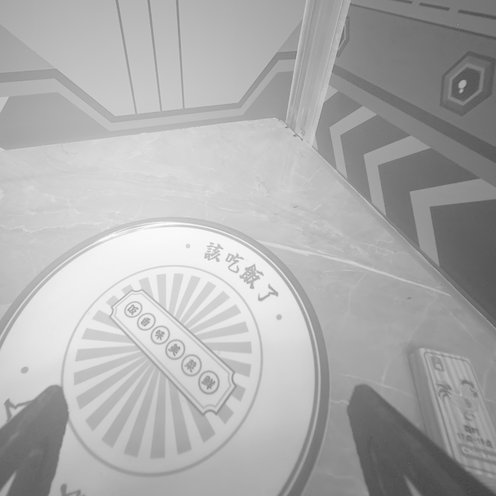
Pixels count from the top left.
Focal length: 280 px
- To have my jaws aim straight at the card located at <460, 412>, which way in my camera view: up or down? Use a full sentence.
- To aim directly at the card located at <460, 412>, the end effector must shift, in its own camera frame, down.
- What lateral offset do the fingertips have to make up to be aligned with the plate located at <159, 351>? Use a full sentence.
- The side offset from the fingertips to the plate located at <159, 351> works out to 1.1 in left.
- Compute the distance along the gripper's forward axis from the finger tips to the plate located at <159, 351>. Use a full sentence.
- Along the gripper's pointing direction, the plate located at <159, 351> lies ahead of the fingertips by 2.1 in.
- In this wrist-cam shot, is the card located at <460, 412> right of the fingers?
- Yes.
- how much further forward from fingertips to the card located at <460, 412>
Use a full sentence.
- Ignoring sideways offset, the card located at <460, 412> is ahead of the fingertips along the gripper's pointing direction by 1.3 in.
